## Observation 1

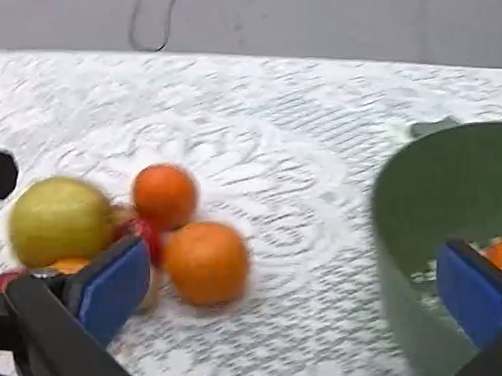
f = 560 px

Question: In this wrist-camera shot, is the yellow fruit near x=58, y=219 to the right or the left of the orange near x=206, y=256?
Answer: Left.

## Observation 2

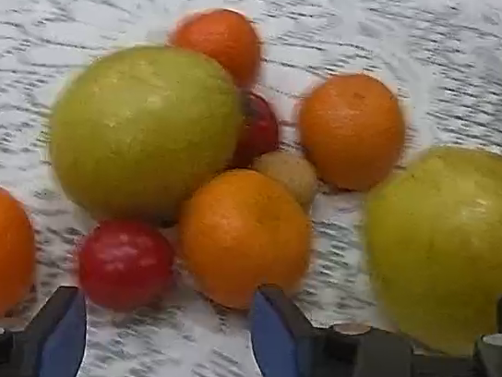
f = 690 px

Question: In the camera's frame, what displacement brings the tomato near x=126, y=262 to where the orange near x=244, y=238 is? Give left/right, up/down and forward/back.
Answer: Right: 3.7 cm / up: 0.9 cm / back: 0.6 cm.

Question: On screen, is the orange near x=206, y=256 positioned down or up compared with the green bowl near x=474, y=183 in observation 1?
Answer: Down.

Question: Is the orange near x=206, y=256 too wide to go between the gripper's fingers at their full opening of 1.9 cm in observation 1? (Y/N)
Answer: Y.

